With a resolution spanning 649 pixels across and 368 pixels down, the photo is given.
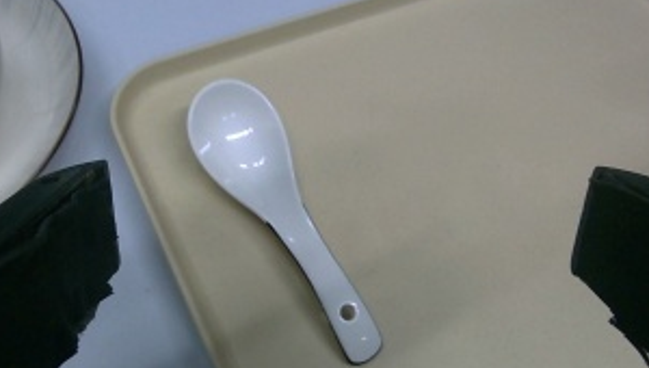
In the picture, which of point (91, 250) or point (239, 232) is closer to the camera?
point (91, 250)

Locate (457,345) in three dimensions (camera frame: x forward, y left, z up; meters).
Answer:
(0.206, -0.057, -0.069)

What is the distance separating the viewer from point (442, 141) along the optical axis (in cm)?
25.3

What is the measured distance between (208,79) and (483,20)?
180 millimetres

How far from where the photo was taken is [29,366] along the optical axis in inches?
2.47

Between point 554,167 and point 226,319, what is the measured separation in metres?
0.188

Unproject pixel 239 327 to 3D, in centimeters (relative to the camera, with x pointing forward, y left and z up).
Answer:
(19.2, 3.5, -5.9)

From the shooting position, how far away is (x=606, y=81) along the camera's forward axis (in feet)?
0.973

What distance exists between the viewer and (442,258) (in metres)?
0.223

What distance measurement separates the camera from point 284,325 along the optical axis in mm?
196

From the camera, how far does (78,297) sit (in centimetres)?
7.3

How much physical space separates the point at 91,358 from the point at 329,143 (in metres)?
0.141

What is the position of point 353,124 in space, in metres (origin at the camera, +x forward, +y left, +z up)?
(0.247, -0.015, 0.031)

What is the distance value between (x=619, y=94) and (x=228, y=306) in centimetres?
26.4

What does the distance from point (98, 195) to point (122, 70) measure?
7.27 inches

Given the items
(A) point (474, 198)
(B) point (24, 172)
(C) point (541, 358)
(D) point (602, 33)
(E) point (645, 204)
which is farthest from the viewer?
(D) point (602, 33)

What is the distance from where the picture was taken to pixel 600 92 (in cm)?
29.1

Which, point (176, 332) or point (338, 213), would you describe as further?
point (338, 213)

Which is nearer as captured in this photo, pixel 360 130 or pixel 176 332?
pixel 176 332

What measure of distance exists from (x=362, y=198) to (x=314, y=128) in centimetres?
4.4

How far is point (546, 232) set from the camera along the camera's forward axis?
23.9 cm

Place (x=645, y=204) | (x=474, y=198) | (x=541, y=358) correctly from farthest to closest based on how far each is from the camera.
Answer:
(x=474, y=198) → (x=541, y=358) → (x=645, y=204)

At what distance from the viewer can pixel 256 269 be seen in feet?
0.670
